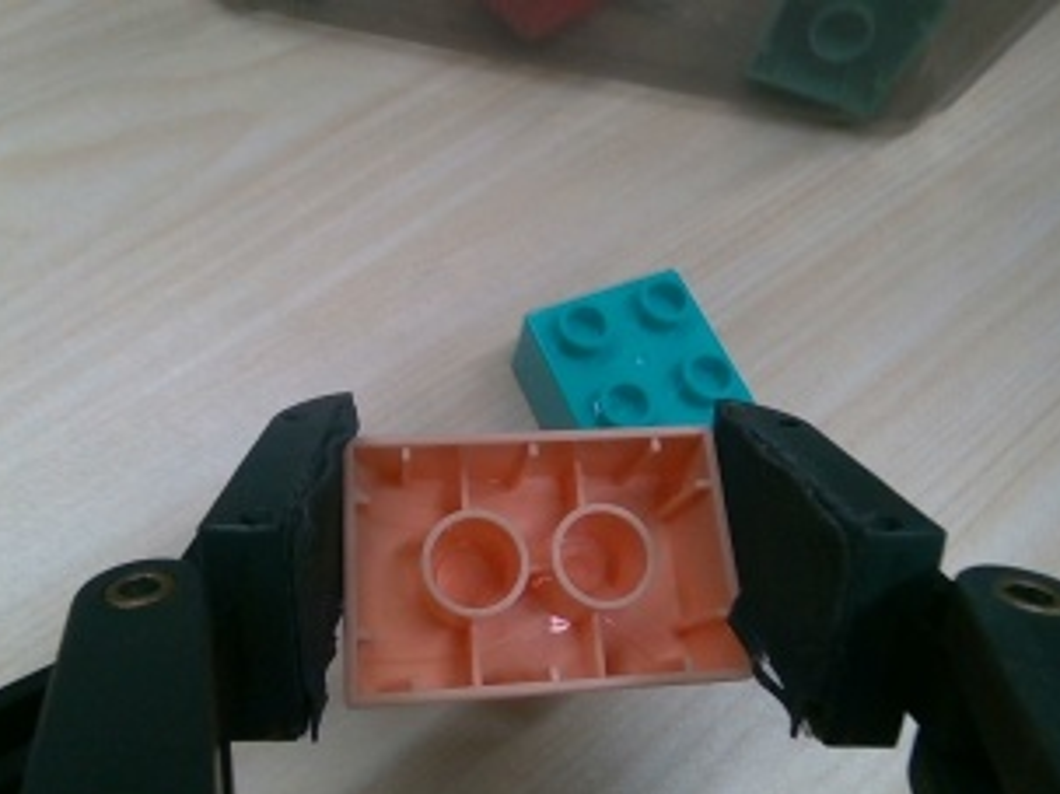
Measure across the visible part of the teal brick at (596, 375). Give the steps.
Real size ≈ 3.5 cm
Edges: (527, 397), (714, 339)
Size in pixels = √((714 − 527)² + (397 − 339)²) = 196 px
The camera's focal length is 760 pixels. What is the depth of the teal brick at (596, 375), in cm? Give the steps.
Depth = focal length × real size / size in pixels = 760 × 3.5 / 196 = 13.6 cm
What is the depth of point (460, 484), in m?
0.091
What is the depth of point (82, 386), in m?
0.145
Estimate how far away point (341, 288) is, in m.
0.158
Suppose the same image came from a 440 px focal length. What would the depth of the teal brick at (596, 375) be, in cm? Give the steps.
Depth = focal length × real size / size in pixels = 440 × 3.5 / 196 = 7.9 cm
